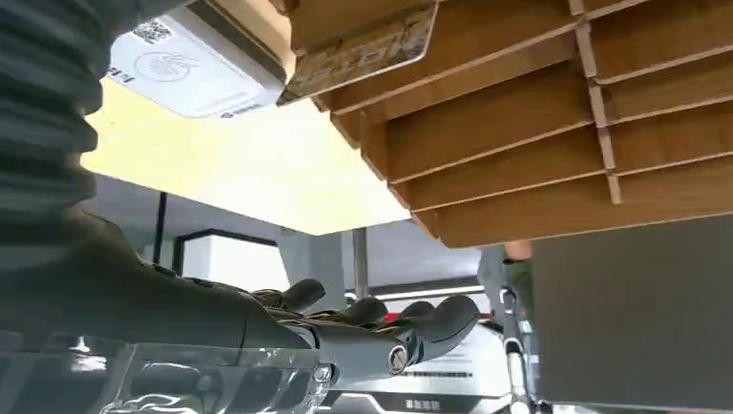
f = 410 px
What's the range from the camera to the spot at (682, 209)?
The distance between the lens and the spot at (682, 209) is 18.4 centimetres.
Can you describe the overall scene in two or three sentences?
A dark robotic hand with several fingers reaches in from the left, beneath a brightly lit pale yellow surface. A brown wooden divider with many compartments fills the upper right, and a white box is near the top left. Behind them is an indoor space with bright panels and some other equipment.
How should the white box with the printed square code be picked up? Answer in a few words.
Grip its opposite sides gently.
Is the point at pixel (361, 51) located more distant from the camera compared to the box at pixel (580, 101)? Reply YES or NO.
NO
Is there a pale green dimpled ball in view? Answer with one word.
No
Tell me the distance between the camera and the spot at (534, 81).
From the viewpoint of this photo, the spot at (534, 81) is 17.9 centimetres away.
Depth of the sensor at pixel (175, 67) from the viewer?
The range from the camera to the sensor at pixel (175, 67) is 24.5 centimetres.
